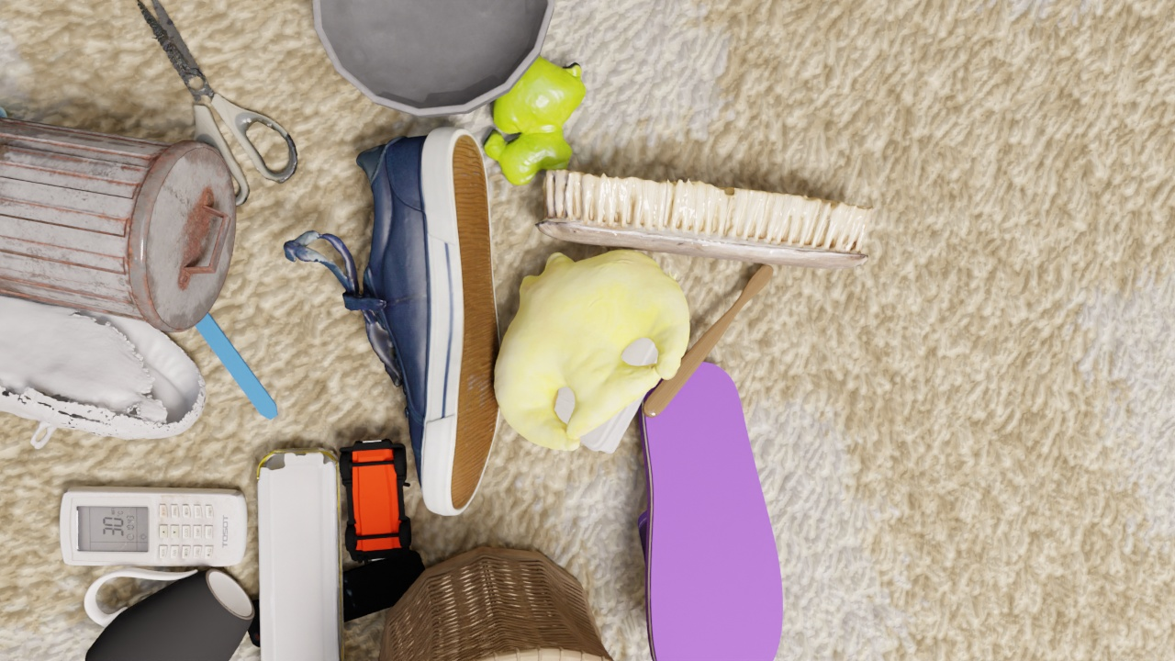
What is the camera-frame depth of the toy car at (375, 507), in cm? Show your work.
Opposite edges: (371, 440), (380, 558)
Physical span across the view ≈ 9.5 cm
Span in the image = √((380 - 371)² + (558 - 440)²) = 118 px
Focal length ≈ 840 px
Depth = focal length · physical span / span in the image = 840 · 9.5 / 118 = 67.6 cm
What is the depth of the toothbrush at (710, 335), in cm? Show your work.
Opposite edges: (772, 269), (645, 415)
Physical span across the view ≈ 15.9 cm
Span in the image = √((772 - 645)² + (415 - 269)²) = 194 px
Depth = focal length · physical span / span in the image = 840 · 15.9 / 194 = 68.8 cm
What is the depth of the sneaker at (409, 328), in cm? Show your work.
Opposite edges: (463, 129), (446, 515)
Physical span across the view ≈ 29.7 cm
Span in the image = √((463 - 446)² + (515 - 129)²) = 386 px
Depth = focal length · physical span / span in the image = 840 · 29.7 / 386 = 64.6 cm
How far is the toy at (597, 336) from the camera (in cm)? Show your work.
Opposite edges: (558, 252), (558, 450)
Physical span across the view ≈ 15.1 cm
Span in the image = 450 - 252 = 198 px
Depth = focal length · physical span / span in the image = 840 · 15.1 / 198 = 64.1 cm
